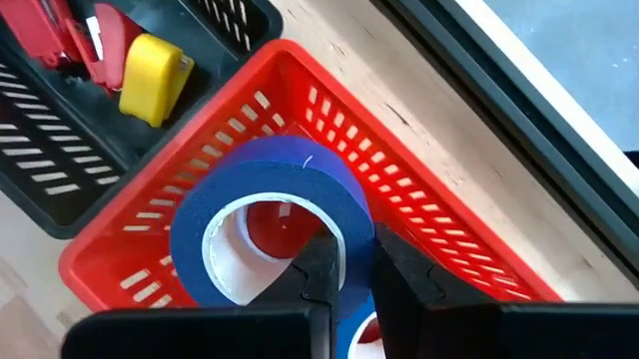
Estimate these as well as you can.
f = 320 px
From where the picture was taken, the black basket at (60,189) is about 0.124 meters away.
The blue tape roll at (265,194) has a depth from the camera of 0.088 meters.
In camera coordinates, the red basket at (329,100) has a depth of 0.118 meters.
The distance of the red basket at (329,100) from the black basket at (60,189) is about 0.110 meters.
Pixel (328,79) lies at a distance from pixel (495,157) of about 0.108 meters.
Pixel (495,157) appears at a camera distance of 0.168 meters.
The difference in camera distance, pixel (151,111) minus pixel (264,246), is 0.028 meters.
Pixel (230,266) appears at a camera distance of 0.105 meters.
